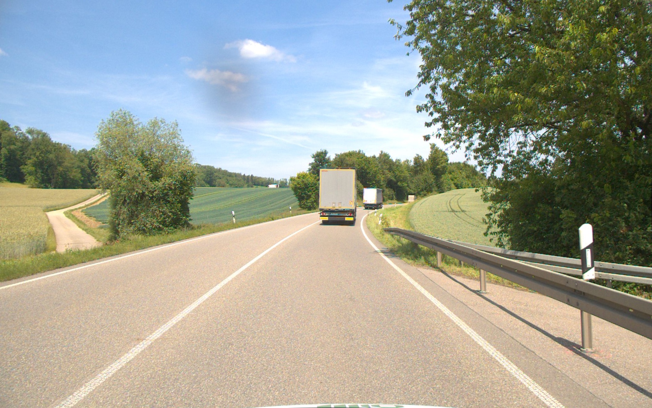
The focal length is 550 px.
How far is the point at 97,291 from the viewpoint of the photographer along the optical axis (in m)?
9.47

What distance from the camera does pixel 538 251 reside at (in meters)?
14.3

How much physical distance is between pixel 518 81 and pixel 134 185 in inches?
1123

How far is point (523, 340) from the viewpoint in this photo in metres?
6.25

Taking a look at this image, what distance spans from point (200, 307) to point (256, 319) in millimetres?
1218

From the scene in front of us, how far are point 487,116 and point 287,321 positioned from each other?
11.8m

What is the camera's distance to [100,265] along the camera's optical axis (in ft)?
44.8

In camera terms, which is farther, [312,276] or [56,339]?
[312,276]

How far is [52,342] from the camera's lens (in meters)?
5.93

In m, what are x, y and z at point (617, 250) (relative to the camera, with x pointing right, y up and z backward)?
(6.22, -1.04, -11.93)

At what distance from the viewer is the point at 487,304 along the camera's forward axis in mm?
8485

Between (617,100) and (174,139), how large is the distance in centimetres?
3216

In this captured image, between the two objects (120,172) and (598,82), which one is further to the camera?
(120,172)

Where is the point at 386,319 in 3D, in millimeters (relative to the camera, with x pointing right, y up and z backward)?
(733, -1501, -7270)

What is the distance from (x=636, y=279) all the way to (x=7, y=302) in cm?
1085

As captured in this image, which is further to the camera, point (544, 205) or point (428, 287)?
point (544, 205)

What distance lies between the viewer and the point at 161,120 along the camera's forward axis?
3965 cm

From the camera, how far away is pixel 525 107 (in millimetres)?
11366

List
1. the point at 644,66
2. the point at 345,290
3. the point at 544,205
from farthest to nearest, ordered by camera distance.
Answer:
the point at 544,205
the point at 644,66
the point at 345,290

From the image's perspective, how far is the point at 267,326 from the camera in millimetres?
6757

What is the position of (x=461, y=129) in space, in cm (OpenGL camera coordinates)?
(428, 224, -1807)

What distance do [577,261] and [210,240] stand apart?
15.2 metres

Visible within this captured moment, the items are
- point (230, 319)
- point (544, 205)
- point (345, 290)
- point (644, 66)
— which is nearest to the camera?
point (230, 319)
